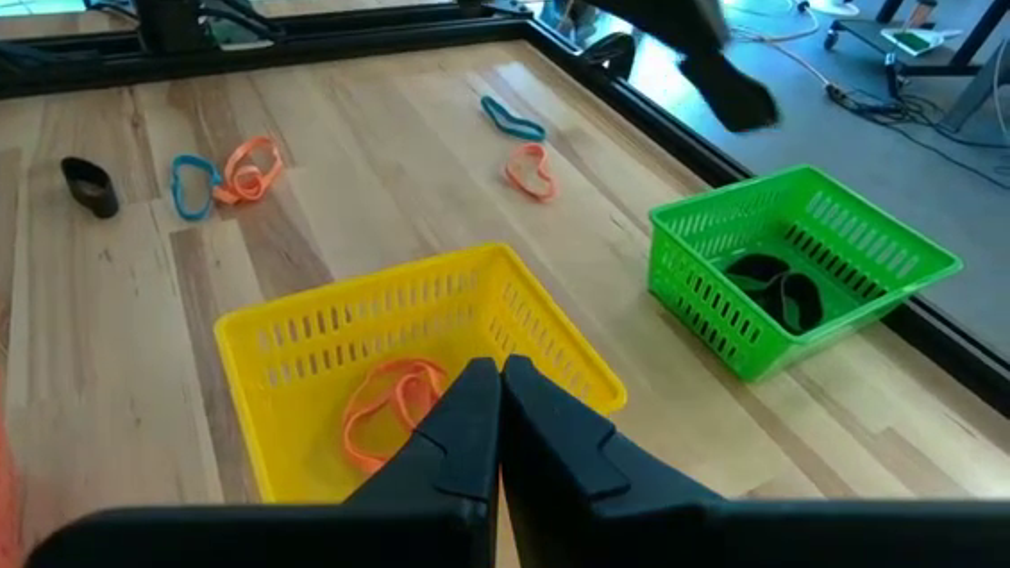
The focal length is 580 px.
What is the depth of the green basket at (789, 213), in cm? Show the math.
Physical size ≈ 15.1 cm
Edge pixels: (671, 311), (877, 208)
Size in the image = sqrt((877 - 671)^2 + (311 - 208)^2) = 230 px
Depth = focal length * physical size / size in the image = 580 * 15.1 / 230 = 38.1 cm
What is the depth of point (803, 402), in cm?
32.4
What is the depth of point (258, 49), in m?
0.544
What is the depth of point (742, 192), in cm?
37.5
